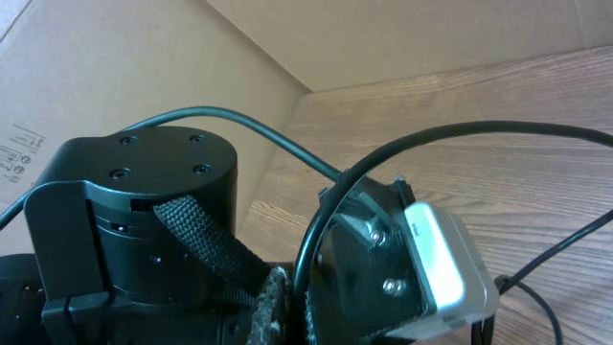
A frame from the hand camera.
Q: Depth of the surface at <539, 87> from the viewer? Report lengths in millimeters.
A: 471mm
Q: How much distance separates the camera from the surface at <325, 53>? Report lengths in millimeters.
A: 757mm
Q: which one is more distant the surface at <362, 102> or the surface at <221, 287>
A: the surface at <362, 102>
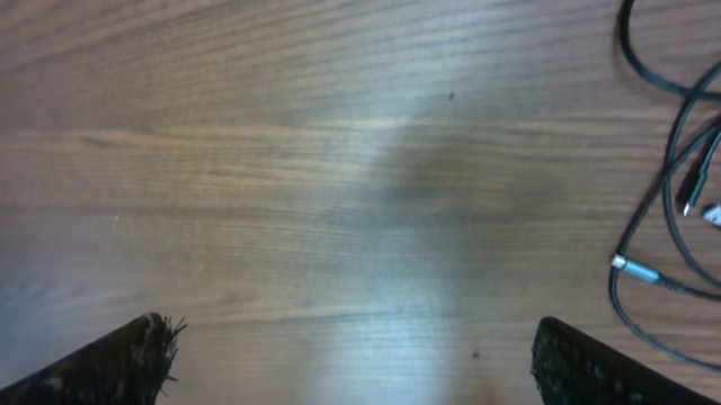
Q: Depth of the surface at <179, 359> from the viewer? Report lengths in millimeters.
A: 387mm
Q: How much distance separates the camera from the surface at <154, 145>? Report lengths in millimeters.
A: 326mm
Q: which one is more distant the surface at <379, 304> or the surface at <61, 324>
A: the surface at <61, 324>
